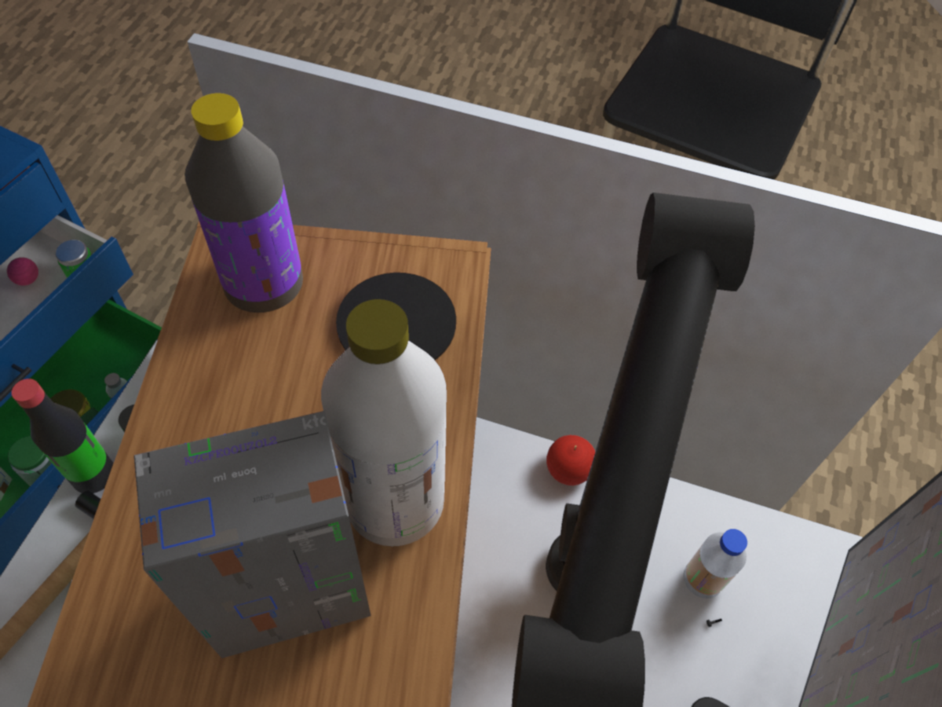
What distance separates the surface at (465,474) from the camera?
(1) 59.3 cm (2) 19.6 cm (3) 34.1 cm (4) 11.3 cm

(1) 59.3 cm

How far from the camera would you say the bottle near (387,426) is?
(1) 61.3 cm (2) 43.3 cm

(2) 43.3 cm

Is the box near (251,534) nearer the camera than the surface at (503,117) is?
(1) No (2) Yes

(2) Yes

